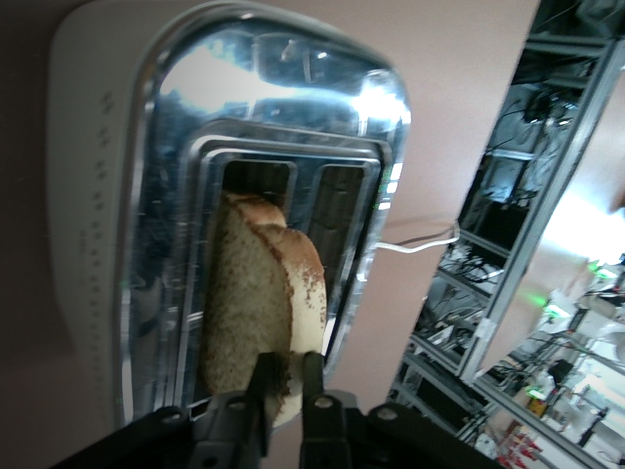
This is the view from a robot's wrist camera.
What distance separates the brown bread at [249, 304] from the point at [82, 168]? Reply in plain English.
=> Taking depth into account, the brown bread at [249, 304] and the point at [82, 168] are 9.5 cm apart.
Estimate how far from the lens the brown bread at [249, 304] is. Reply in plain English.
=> The brown bread at [249, 304] has a depth from the camera of 16.4 cm.
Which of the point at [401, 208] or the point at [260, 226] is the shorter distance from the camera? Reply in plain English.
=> In the depth comparison of the point at [401, 208] and the point at [260, 226], the closer one is the point at [260, 226].
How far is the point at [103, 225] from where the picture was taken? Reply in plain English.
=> From the lens, the point at [103, 225] is about 14.3 cm away.
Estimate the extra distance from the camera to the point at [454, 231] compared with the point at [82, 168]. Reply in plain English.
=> Measured from the camera, the point at [454, 231] sits behind the point at [82, 168] by 55.3 cm.
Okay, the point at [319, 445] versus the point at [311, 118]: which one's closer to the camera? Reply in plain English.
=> Weighing the point at [319, 445] against the point at [311, 118] for camera distance, the nearer is the point at [319, 445].
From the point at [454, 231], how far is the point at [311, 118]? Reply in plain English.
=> The point at [311, 118] lies at a distance from the point at [454, 231] of about 62.3 cm.
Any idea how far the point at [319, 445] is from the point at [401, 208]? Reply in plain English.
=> A string stretched from the point at [319, 445] to the point at [401, 208] would measure 51.1 cm.
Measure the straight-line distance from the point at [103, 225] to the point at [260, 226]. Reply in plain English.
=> The point at [103, 225] and the point at [260, 226] sit about 6.0 cm from each other.
